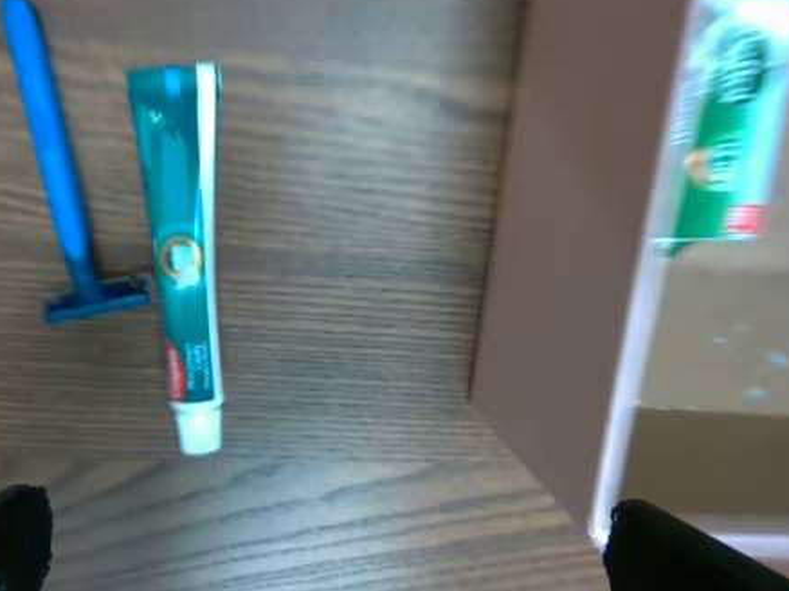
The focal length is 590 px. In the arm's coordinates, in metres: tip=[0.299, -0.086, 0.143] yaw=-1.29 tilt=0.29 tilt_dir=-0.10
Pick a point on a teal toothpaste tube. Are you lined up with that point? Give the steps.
Teal toothpaste tube: at (182, 249)
Spot straight below the gripper: (284, 328)
Gap right in the picture ≈ -0.037 m
Gap up in the picture ≈ 0.034 m
Picture right, in the arm's axes = (cos(yaw), sin(yaw)) = (cos(-1.29), sin(-1.29)) = (0.277, -0.961)
Picture up, in the arm's axes = (-sin(yaw), cos(yaw)) = (0.961, 0.277)
Move = gap right · picture right + gap up · picture up = -0.037 · (0.277, -0.961) + 0.034 · (0.961, 0.277) = (0.022, 0.045) m
New position = tip + move = (0.299, -0.086) + (0.022, 0.045) = (0.321, -0.041) m
Distance to move = √(0.022² + 0.045²) = 0.050 m
Lined up (within 0.02 m)? 0.050 ≥ 0.02, so no
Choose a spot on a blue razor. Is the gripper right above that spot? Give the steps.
Blue razor: at (56, 159)
Spot straight below the gripper: (284, 328)
Gap right in the picture ≈ -0.080 m
Gap up in the picture ≈ 0.066 m
Picture right, in the arm's axes = (cos(yaw), sin(yaw)) = (cos(-1.29), sin(-1.29)) = (0.277, -0.961)
Picture up, in the arm's axes = (-sin(yaw), cos(yaw)) = (0.961, 0.277)
Move = gap right · picture right + gap up · picture up = -0.080 · (0.277, -0.961) + 0.066 · (0.961, 0.277) = (0.041, 0.095) m
New position = tip + move = (0.299, -0.086) + (0.041, 0.095) = (0.340, 0.009) m
Distance to move = √(0.041² + 0.095²) = 0.103 m
Lined up (within 0.02 m)? 0.103 ≥ 0.02, so no
